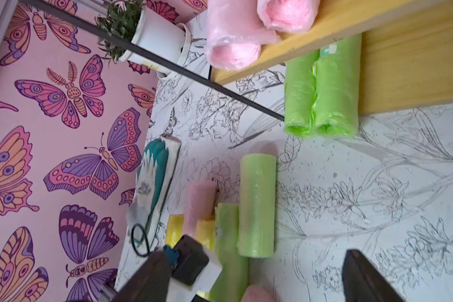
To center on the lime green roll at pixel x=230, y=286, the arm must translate left.
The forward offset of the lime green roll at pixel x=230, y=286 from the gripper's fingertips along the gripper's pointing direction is 170 mm.
